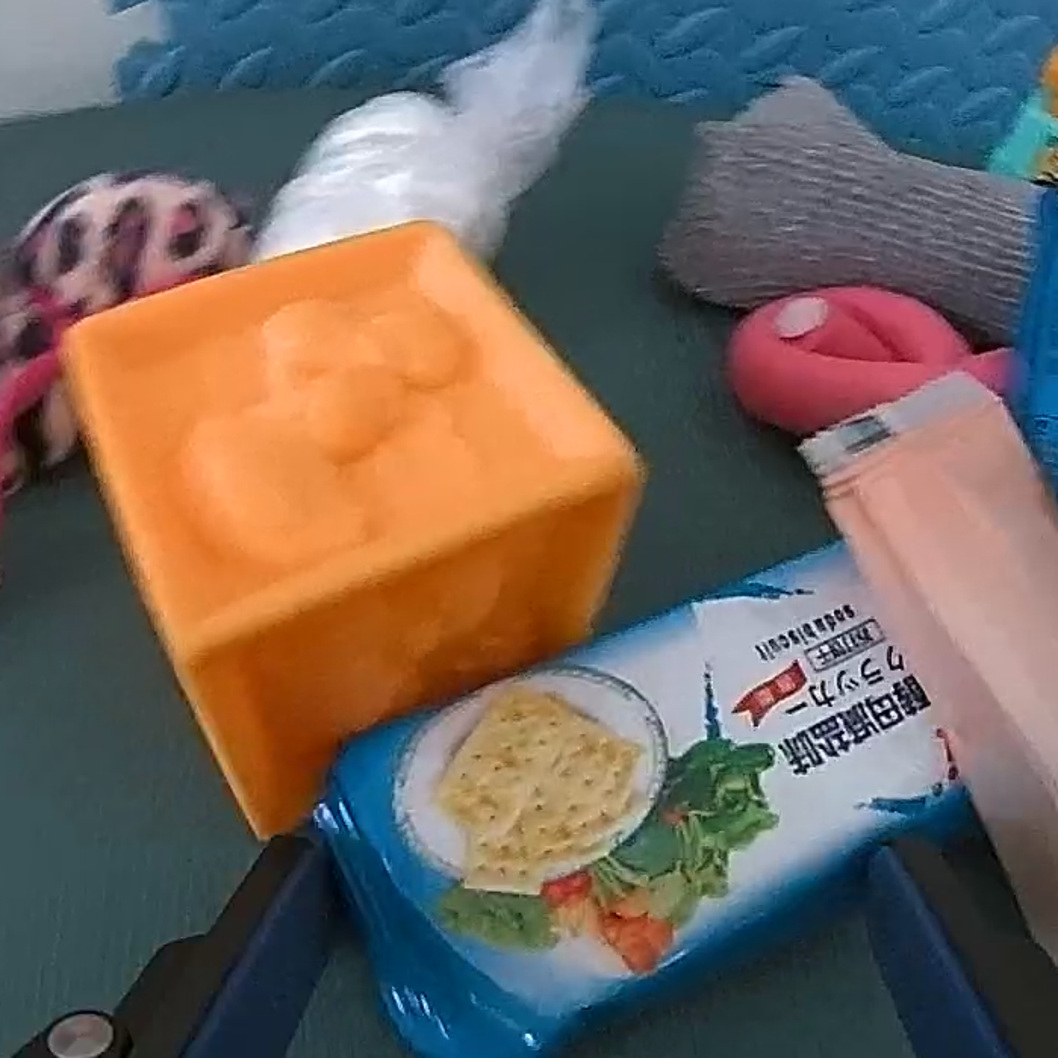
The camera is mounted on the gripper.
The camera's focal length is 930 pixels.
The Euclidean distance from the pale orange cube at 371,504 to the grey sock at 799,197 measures 12.8cm.
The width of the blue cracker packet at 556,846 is 4.5cm.
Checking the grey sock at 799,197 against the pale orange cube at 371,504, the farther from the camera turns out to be the grey sock.
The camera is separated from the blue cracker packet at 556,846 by 11.1cm.
